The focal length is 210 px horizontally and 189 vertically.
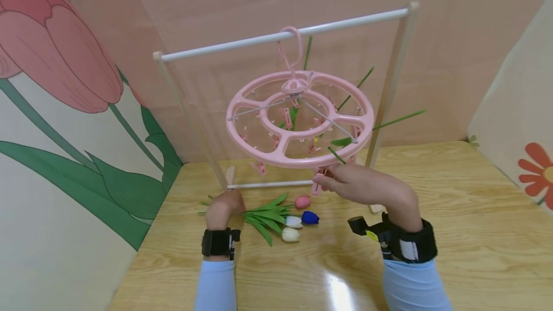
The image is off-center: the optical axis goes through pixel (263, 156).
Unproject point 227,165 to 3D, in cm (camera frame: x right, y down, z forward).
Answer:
(-13.8, 3.8, 78.0)

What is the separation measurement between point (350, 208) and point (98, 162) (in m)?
0.659

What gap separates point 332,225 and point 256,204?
22.4cm

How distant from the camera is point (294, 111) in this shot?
567mm

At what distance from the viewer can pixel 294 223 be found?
52.0 centimetres

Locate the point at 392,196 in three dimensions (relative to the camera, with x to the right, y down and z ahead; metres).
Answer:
(0.170, 0.059, 0.271)

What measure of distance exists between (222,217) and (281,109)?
30.6 cm

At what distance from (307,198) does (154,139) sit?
536 millimetres

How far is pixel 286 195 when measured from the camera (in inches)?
24.32

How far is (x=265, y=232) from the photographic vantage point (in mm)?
535

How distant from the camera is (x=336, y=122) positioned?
1.279 feet

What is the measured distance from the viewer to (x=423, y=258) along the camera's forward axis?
0.269 m

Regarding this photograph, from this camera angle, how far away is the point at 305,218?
20.85 inches

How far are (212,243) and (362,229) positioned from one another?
0.900ft

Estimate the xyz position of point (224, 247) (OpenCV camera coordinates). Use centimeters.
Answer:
(-7.9, 20.3, 41.3)

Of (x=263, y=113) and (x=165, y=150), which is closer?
(x=263, y=113)

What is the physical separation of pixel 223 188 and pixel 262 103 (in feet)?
1.135

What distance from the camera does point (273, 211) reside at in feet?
1.809

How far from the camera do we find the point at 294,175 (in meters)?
0.671
